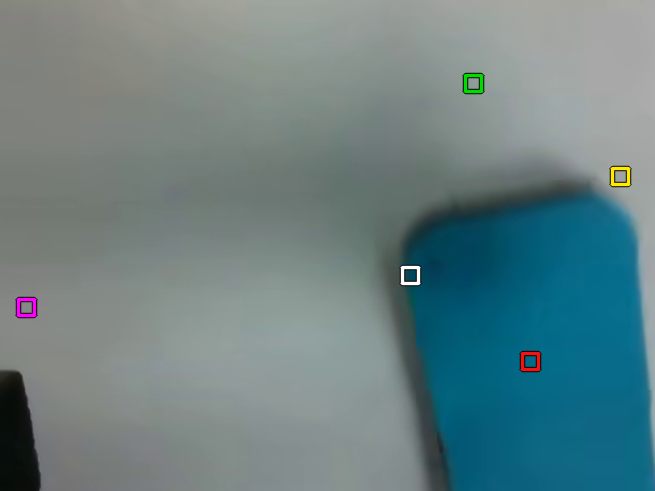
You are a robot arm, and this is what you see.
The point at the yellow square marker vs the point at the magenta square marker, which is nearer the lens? point at the yellow square marker
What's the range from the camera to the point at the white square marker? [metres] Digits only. 0.224
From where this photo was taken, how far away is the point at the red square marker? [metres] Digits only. 0.224
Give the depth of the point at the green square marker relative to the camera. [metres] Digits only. 0.214
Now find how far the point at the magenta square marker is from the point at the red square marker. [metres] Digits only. 0.183
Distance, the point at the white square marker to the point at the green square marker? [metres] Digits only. 0.067
